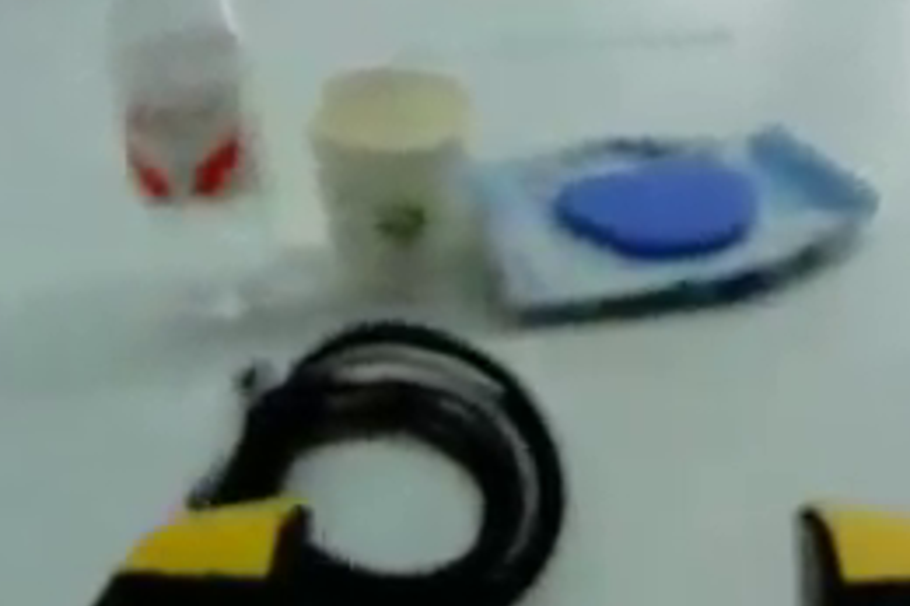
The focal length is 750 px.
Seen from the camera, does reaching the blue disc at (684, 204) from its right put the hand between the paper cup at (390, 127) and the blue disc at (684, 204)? No
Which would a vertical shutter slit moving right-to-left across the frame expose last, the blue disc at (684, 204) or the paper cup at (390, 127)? The paper cup
